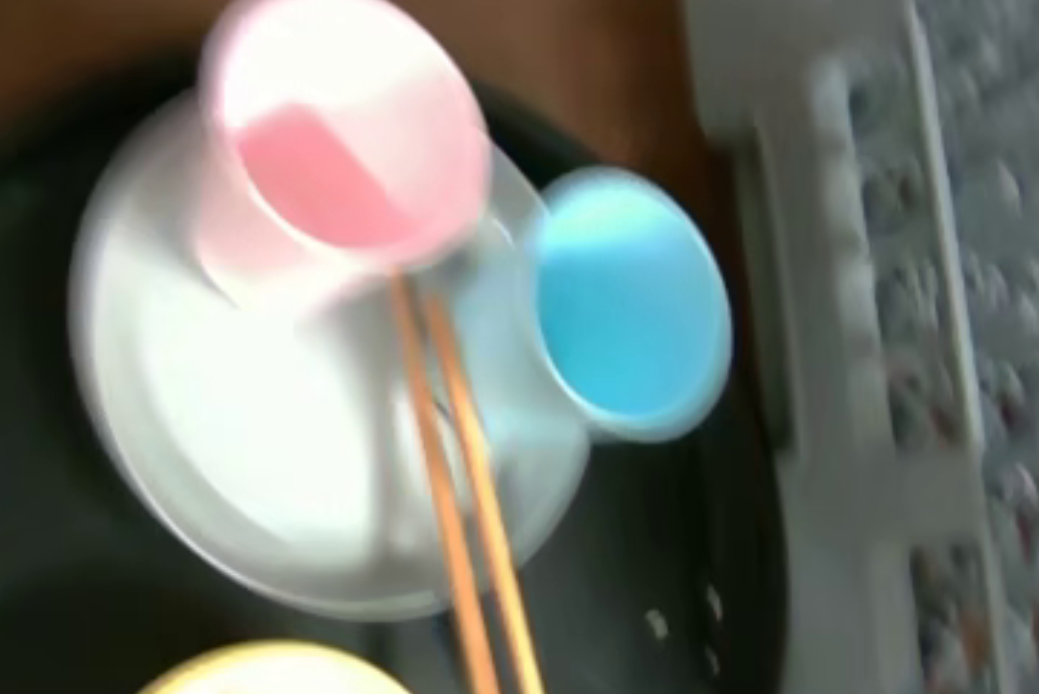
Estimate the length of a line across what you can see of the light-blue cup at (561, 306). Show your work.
Actual span ~ 8.6 cm
Endpoints: (458, 308), (726, 303)
Span in the image = sqrt((726 - 458)**2 + (308 - 303)**2) = 268 px
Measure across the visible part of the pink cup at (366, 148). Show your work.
Actual span ~ 7.9 cm
Endpoints: (207, 140), (489, 155)
Span in the image = sqrt((489 - 207)**2 + (155 - 140)**2) = 282 px
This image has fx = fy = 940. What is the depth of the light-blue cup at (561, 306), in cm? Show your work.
Depth = focal length * actual span / span in the image = 940 * 8.6 / 268 = 30.2 cm
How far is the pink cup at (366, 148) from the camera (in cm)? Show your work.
Depth = focal length * actual span / span in the image = 940 * 7.9 / 282 = 26.3 cm
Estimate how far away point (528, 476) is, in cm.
35.2
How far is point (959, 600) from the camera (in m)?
0.330
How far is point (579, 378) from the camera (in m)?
0.300
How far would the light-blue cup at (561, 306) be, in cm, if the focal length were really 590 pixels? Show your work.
Depth = focal length * actual span / span in the image = 590 * 8.6 / 268 = 18.9 cm
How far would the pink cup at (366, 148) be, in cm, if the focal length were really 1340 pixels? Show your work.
Depth = focal length * actual span / span in the image = 1340 * 7.9 / 282 = 37.5 cm
